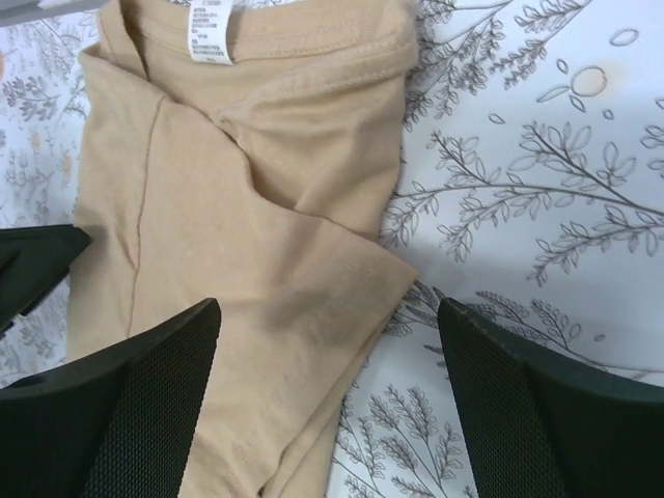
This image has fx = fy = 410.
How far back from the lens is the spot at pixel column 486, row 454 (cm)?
10.5
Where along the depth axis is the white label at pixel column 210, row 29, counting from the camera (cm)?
19.5
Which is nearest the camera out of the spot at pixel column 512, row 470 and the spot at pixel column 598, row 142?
spot at pixel column 512, row 470
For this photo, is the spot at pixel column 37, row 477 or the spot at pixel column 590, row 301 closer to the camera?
spot at pixel column 37, row 477
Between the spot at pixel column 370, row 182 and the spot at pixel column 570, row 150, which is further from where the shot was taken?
spot at pixel column 370, row 182
